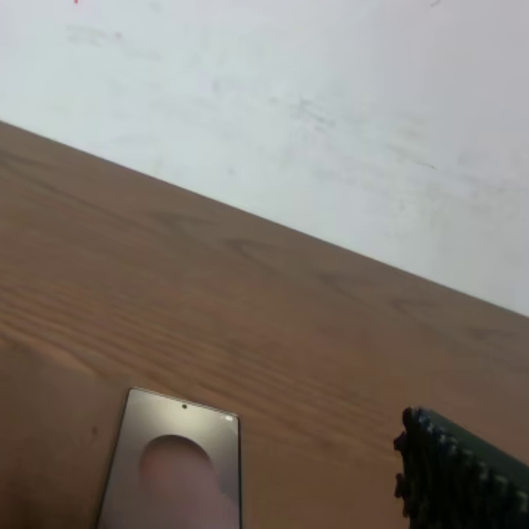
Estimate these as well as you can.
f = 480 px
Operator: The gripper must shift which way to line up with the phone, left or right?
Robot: left
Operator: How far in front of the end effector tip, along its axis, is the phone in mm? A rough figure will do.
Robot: 120 mm
